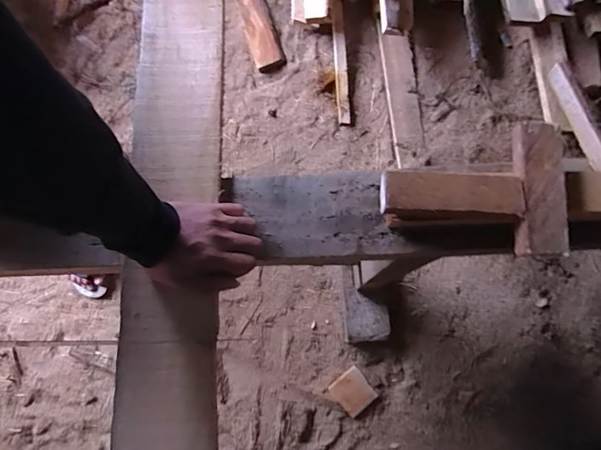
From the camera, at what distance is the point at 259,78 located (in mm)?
1329

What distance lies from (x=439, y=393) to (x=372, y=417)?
19.7 cm

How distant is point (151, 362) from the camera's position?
42.2 cm

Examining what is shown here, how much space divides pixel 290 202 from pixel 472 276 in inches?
34.00

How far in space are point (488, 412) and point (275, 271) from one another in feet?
2.316

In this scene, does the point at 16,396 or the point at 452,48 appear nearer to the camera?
the point at 16,396

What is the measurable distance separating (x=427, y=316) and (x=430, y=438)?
0.325 meters

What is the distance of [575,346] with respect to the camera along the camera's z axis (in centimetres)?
106.5

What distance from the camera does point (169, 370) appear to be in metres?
0.419

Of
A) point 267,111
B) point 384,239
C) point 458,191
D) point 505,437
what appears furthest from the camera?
point 267,111

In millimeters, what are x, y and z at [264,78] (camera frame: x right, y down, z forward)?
(-121, -498, 1330)

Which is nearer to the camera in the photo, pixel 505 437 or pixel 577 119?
pixel 577 119

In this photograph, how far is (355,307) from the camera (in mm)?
1088

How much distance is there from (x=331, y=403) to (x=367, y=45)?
1144mm

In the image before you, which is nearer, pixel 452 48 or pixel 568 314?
pixel 568 314

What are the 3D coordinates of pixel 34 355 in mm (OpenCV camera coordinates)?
(-758, 373, 1118)

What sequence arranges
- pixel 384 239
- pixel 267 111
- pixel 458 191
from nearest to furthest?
pixel 458 191, pixel 384 239, pixel 267 111

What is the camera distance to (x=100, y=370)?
1118 millimetres

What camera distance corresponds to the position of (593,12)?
1.161 meters

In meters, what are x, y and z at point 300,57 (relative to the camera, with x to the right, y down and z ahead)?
(-0.001, -0.579, 1.352)

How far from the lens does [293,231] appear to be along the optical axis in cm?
46.7

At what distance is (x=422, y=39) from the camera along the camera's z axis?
1362 mm

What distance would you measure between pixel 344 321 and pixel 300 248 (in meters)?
0.729
